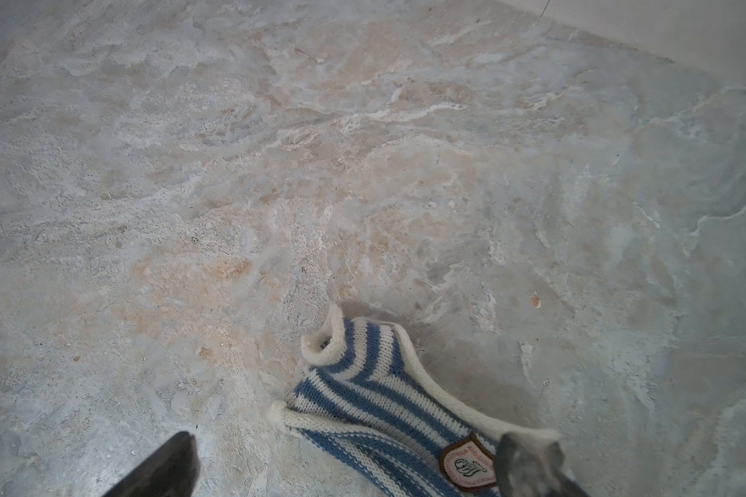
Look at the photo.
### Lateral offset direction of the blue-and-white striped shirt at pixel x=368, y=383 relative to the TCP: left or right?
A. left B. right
B. right

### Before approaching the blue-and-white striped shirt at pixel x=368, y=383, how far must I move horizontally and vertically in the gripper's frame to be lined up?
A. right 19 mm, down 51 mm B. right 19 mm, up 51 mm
A. right 19 mm, down 51 mm

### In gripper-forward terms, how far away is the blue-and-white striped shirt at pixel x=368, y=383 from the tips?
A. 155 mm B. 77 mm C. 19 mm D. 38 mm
B. 77 mm

